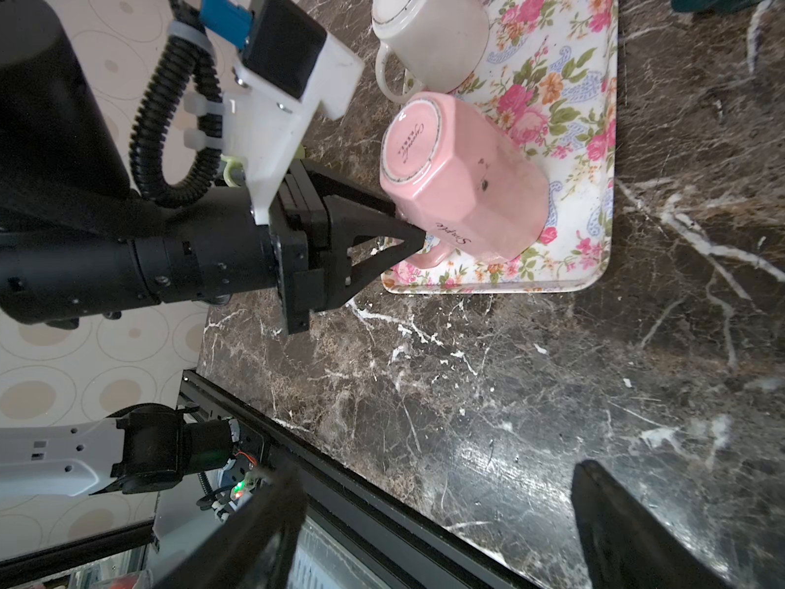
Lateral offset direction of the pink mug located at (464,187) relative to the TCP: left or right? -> Right
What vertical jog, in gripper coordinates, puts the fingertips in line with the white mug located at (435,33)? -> 14.5 centimetres up
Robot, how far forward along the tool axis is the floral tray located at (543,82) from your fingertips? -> About 25.1 centimetres
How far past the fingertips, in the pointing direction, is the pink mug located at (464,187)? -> About 12.5 centimetres
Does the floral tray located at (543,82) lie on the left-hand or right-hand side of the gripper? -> Right
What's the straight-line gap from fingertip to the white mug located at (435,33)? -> About 32.1 centimetres
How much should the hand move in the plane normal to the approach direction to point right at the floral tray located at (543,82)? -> 8.8 centimetres right and 10.9 centimetres up
